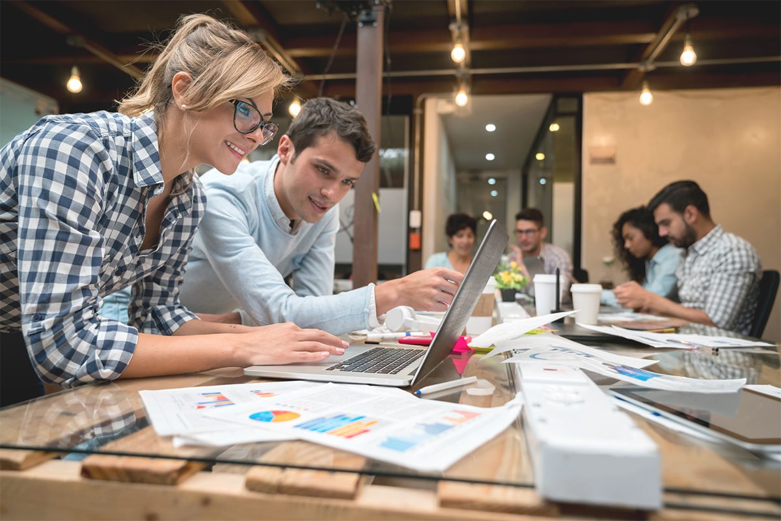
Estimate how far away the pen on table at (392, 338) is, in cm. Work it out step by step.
Opposite edges: (365, 338), (427, 335)
Real size ~ 15.6 cm
Size in pixels = sqrt((427 - 365)**2 + (338 - 335)**2) = 62 px
Focal length ~ 530 px
Distance from the camera = focal length * real size / size in pixels = 530 * 15.6 / 62 = 133.4 cm
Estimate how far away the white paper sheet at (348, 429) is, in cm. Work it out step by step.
Opposite edges: (211, 411), (494, 437)
Real size ~ 29.2 cm
Size in pixels = sqrt((494 - 211)**2 + (437 - 411)**2) = 284 px
Distance from the camera = focal length * real size / size in pixels = 530 * 29.2 / 284 = 54.5 cm
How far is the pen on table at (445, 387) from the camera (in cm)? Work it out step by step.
Opposite edges: (414, 393), (477, 378)
Real size ~ 9.1 cm
Size in pixels = sqrt((477 - 414)**2 + (393 - 378)**2) = 65 px
Distance from the camera = focal length * real size / size in pixels = 530 * 9.1 / 65 = 74.2 cm
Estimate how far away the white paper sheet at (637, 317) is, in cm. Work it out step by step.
Opposite edges: (598, 320), (668, 318)
Real size ~ 28.2 cm
Size in pixels = sqrt((668 - 598)**2 + (320 - 318)**2) = 70 px
Distance from the camera = focal length * real size / size in pixels = 530 * 28.2 / 70 = 213.5 cm
